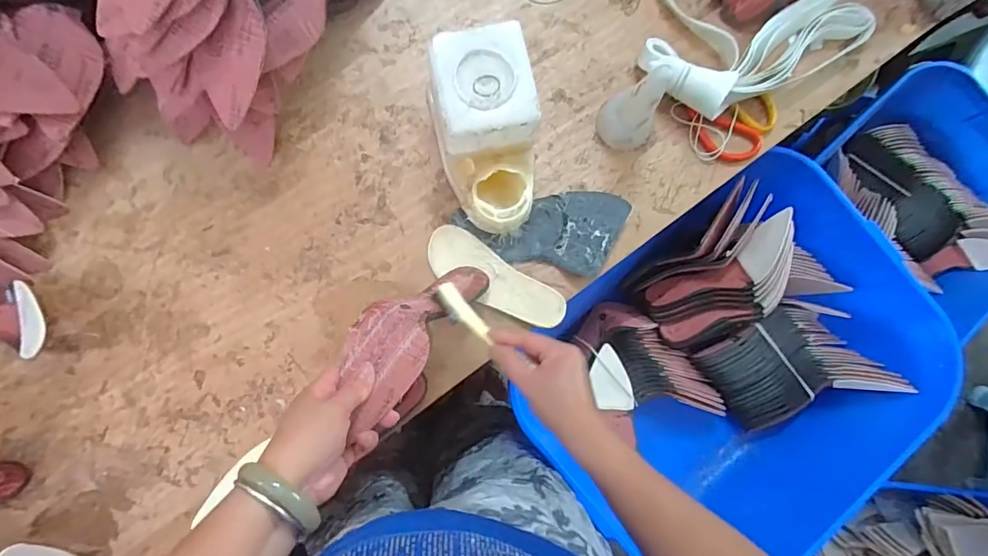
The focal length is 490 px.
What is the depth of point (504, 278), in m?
0.591
